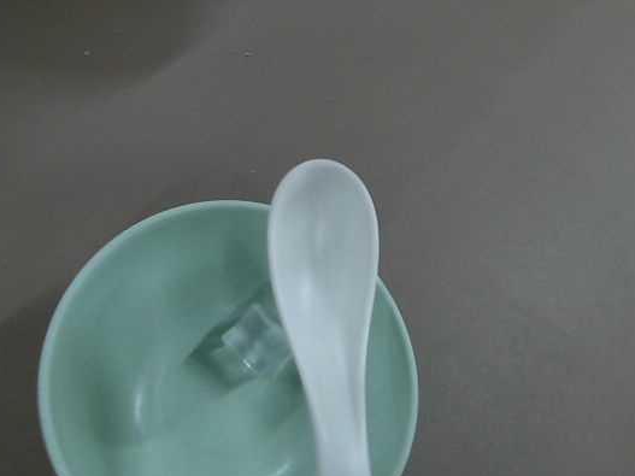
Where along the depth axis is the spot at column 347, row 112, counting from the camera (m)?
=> About 0.339 m
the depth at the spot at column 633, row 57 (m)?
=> About 0.450 m
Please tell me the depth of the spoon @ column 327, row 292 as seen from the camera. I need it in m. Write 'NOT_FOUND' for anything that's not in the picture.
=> About 0.172 m
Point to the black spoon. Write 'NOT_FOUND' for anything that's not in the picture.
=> NOT_FOUND
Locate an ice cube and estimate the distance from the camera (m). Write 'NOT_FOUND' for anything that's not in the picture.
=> column 248, row 344, 0.248 m
